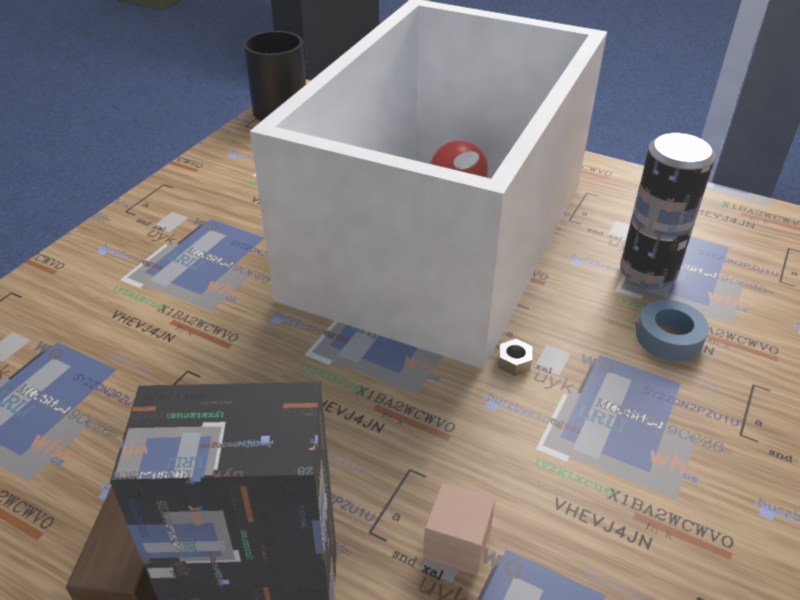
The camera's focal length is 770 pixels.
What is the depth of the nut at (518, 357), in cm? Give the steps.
True span ≈ 2.6 cm
Edge pixels: (499, 357), (531, 357)
Span in the image = 531 - 499 = 32 px
Distance from the camera = focal length × true span / span in the image = 770 × 2.6 / 32 = 62.6 cm
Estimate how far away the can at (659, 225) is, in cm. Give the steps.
True span ≈ 13.9 cm
Edge pixels: (641, 286), (687, 135)
Span in the image = √((687 - 641)² + (286 - 135)²) = 158 px
Distance from the camera = focal length × true span / span in the image = 770 × 13.9 / 158 = 67.7 cm
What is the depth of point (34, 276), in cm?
71.4
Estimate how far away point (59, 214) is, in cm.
219.5
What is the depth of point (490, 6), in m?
3.40
